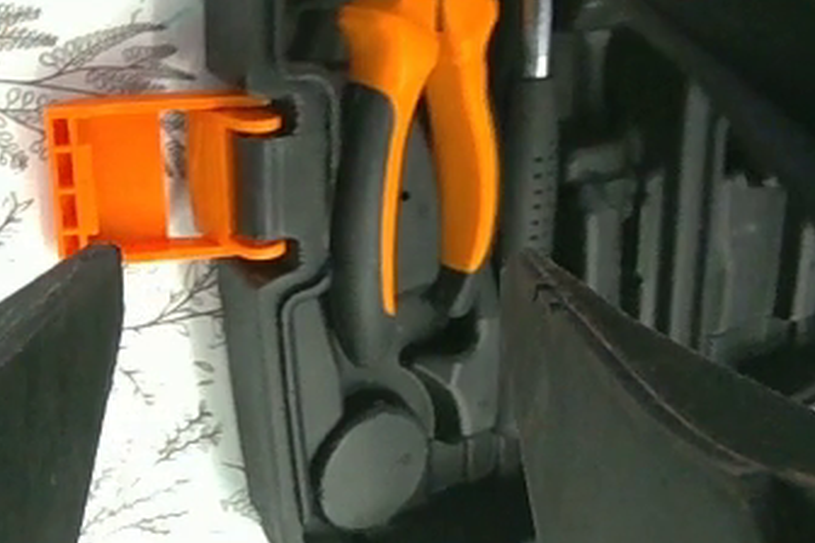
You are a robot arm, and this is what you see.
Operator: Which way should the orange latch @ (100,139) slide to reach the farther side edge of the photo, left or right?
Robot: right
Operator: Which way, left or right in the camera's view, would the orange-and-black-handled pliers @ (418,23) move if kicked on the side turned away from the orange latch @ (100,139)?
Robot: left
